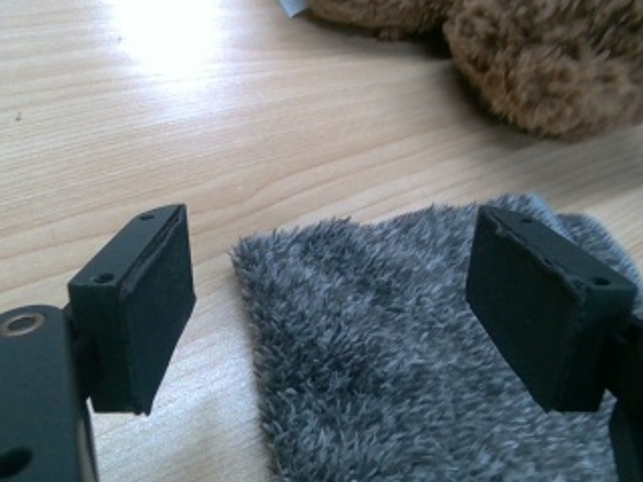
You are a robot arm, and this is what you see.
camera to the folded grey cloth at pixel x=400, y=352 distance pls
0.139 m
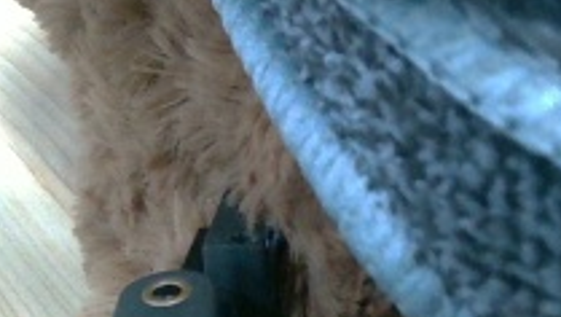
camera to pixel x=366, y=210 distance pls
0.068 m
